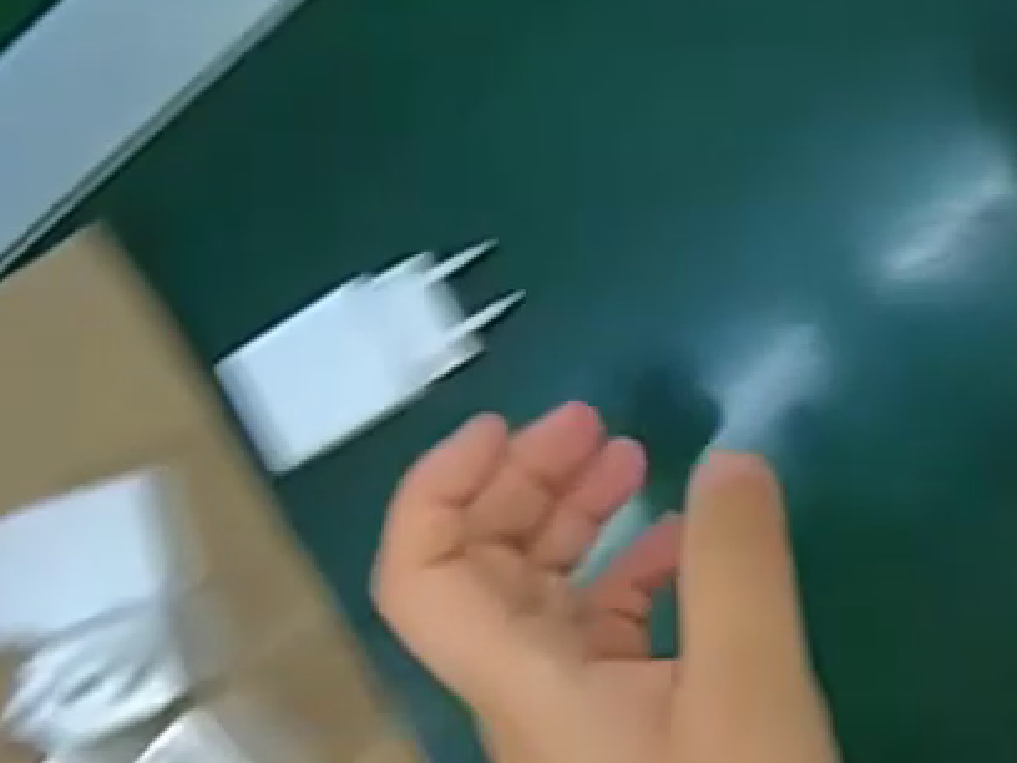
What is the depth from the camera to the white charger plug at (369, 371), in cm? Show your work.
Edge pixels: (229, 402), (495, 246)
True span across the line of sight ≈ 9.1 cm
Apparent span = sqrt((495 - 229)^2 + (402 - 246)^2) = 308 px
Focal length ≈ 1530 px
Distance = focal length * true span / apparent span = 1530 * 9.1 / 308 = 45.2 cm
